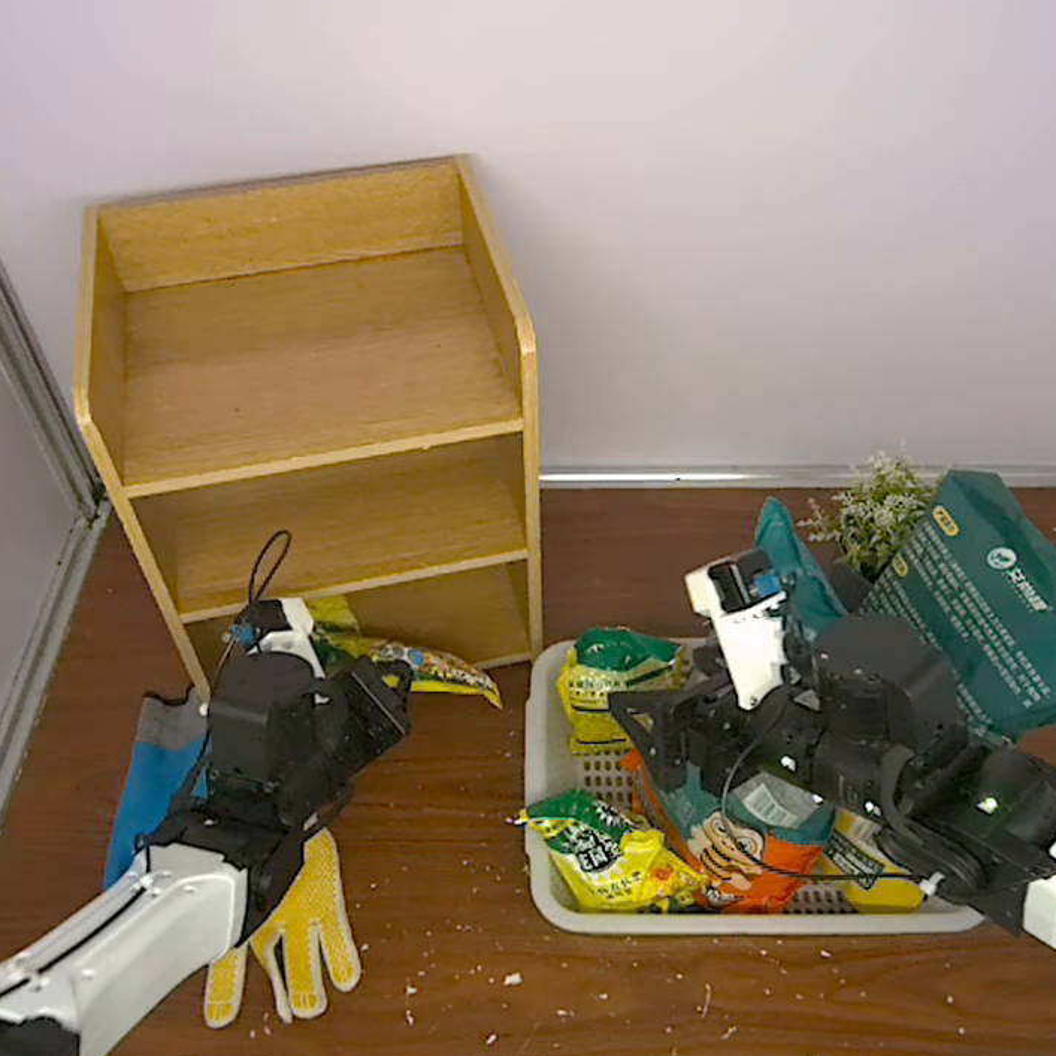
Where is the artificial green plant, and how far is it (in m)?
(870, 520), 0.967 m
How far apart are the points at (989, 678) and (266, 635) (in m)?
0.516
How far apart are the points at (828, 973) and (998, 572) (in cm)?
35.2
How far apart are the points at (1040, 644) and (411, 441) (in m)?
0.476
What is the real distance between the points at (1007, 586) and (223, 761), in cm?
55.3
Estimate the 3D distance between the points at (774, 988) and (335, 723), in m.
0.412
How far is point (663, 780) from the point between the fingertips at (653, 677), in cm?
10.0
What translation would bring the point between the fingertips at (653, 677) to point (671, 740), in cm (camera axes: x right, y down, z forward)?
0.0, 2.9, -9.8
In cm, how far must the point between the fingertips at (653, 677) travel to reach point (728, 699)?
10.6
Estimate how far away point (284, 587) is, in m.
0.934
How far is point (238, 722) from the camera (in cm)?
65.9
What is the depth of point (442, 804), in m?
0.981
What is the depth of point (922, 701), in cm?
55.3
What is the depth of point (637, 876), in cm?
82.8
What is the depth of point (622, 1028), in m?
0.851
